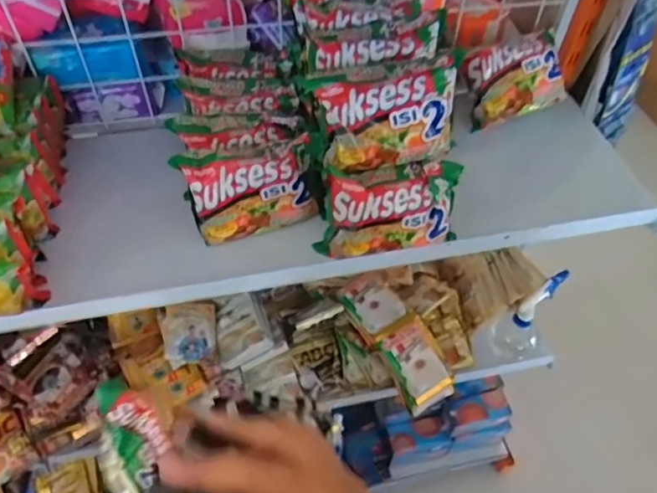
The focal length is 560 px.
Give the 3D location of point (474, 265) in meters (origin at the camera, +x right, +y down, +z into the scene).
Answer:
(0.270, 0.036, 1.038)

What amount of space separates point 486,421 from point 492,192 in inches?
19.01

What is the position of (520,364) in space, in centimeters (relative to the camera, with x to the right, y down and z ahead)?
(33.9, 20.8, 99.2)

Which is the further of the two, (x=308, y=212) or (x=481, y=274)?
(x=481, y=274)

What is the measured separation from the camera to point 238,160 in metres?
0.597

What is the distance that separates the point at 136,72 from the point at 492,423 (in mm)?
964

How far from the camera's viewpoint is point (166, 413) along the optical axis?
339 millimetres

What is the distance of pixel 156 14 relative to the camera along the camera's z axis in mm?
744

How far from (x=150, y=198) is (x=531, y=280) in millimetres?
688

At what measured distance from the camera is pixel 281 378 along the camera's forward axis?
0.940 m

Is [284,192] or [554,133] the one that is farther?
[554,133]

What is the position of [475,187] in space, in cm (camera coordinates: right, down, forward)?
(29.1, -11.7, 110.5)

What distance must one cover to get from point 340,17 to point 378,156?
168 mm

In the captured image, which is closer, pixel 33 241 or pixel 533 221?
pixel 33 241

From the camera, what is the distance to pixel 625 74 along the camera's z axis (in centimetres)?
80.3

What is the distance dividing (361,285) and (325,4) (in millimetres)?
482

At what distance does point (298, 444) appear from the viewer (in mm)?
313

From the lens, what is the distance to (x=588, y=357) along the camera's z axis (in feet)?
4.929

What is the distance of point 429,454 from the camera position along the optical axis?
3.926 feet

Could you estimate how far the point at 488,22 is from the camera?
32.11 inches

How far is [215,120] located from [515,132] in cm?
56.1

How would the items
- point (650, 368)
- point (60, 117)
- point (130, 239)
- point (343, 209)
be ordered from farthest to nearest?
point (650, 368) → point (130, 239) → point (60, 117) → point (343, 209)

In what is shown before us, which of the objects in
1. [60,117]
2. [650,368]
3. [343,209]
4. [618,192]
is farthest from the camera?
[650,368]
